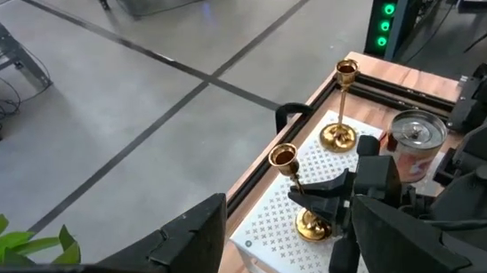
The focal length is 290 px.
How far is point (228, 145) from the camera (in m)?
1.897
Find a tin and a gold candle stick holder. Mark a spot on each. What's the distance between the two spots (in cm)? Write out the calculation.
Tin: pixel (414, 138), depth: about 41.1 cm
Gold candle stick holder: pixel (338, 136), depth: about 52.1 cm
Gap in the image plane: about 8.2 cm
Depth gap = 52.1 - 41.1 = 11.0 cm
Total distance = sqrt(gap in the image plane^2 + depth gap^2) = sqrt(8.2^2 + 11.0^2) = 13.7 cm
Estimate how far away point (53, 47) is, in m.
2.939
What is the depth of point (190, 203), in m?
1.660
